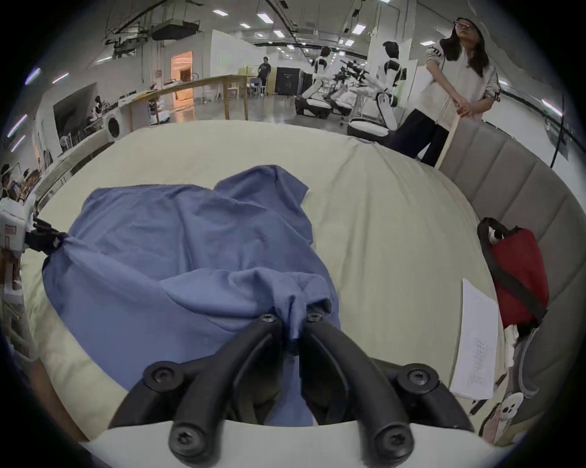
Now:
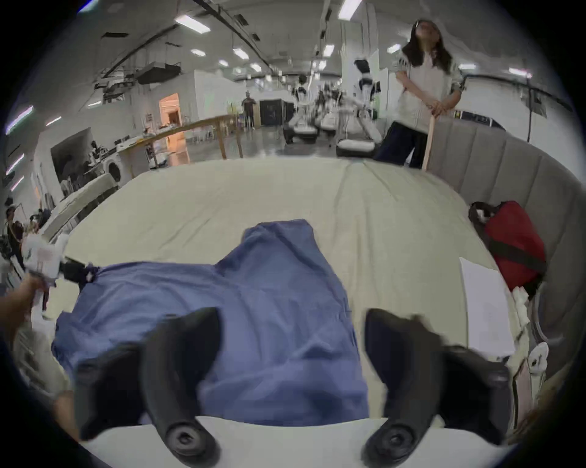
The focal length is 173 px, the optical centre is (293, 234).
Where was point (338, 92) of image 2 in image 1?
[360, 70]
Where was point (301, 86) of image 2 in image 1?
[323, 58]
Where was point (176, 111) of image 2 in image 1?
[188, 69]
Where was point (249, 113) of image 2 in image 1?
[264, 79]
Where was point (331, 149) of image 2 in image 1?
[343, 127]
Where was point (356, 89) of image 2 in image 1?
[380, 71]
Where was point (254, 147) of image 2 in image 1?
[262, 113]
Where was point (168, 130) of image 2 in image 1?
[174, 86]
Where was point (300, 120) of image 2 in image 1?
[315, 93]
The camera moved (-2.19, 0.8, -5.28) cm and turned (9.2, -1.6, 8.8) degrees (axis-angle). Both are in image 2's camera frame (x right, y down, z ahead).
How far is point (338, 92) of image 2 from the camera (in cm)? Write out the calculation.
Same point in image 1: (360, 70)
Lens distortion: too large to triangulate
Depth ≈ 154.1 cm
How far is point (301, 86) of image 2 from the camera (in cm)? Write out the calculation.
Same point in image 1: (323, 58)
Lens distortion: too large to triangulate
Depth ≈ 256.8 cm
